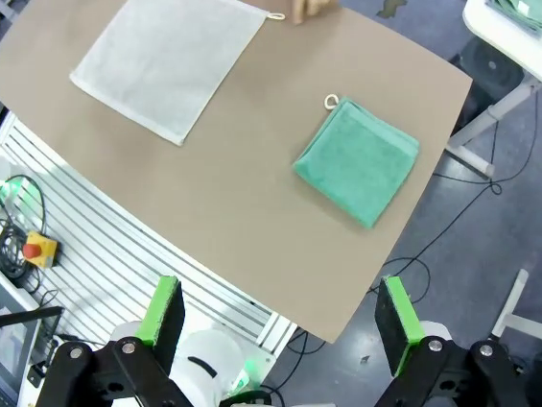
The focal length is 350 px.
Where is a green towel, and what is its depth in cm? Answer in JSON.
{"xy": [358, 162], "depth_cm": 59.2}
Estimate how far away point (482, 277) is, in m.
1.40
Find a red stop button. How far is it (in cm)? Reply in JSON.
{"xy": [35, 249], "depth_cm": 68.0}
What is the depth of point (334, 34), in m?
0.67
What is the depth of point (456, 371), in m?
0.08
